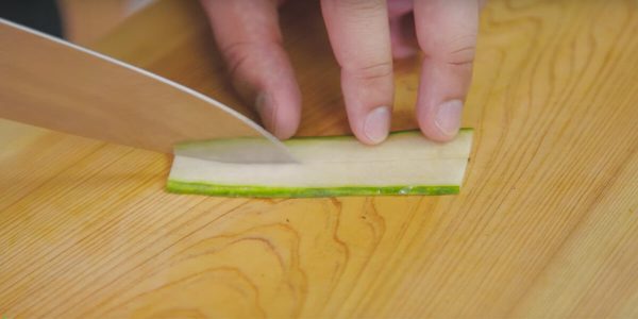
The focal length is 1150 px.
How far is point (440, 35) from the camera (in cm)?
39.7
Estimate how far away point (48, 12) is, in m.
0.482
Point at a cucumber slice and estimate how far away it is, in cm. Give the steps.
Position in the image: (331, 167)
Opposite edges: (169, 175), (467, 161)
Span in pixels = sqrt((467 - 169)^2 + (175 - 161)^2) = 298 px
Actual span ≈ 10.3 cm
Distance from the camera = focal length * actual span / span in pixels = 1150 * 10.3 / 298 = 39.7 cm
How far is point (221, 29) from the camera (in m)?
0.439
